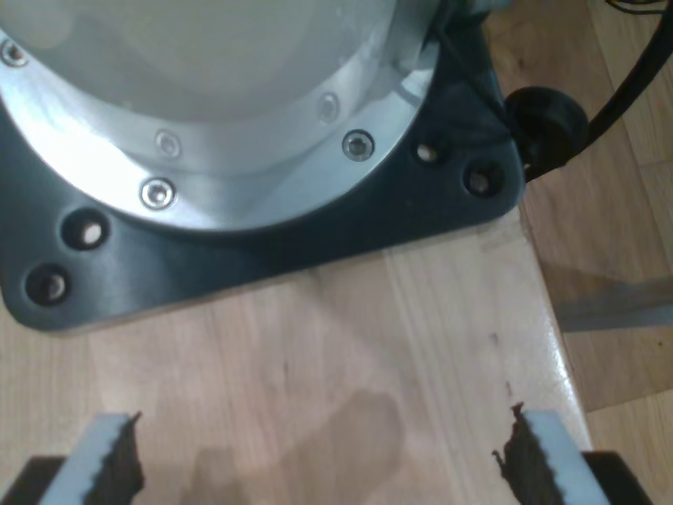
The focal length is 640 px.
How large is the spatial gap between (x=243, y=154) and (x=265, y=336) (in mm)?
72

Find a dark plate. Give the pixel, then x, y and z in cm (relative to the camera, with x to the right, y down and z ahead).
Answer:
(264,254), at (-1.9, -0.1, 16.2)

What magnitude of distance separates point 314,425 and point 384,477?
0.078ft

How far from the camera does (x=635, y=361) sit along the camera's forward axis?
960 millimetres

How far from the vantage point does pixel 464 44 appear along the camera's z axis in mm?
156

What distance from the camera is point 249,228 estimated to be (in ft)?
0.531

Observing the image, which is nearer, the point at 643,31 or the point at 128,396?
the point at 128,396

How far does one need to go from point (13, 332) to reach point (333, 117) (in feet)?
0.374

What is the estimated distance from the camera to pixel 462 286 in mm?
185

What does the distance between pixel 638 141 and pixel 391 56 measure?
3.276 feet

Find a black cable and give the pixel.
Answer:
[620, 95]

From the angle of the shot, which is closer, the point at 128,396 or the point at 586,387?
the point at 128,396

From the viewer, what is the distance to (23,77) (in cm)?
10.8

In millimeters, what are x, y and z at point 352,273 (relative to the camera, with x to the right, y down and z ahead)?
(4, 4, 183)

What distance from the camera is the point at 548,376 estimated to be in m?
0.183

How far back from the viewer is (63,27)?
77 mm

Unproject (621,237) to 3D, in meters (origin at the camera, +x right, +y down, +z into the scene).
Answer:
(0.428, -0.031, 0.974)

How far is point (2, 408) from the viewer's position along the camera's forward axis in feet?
0.568

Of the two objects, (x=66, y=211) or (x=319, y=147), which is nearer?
(x=319, y=147)
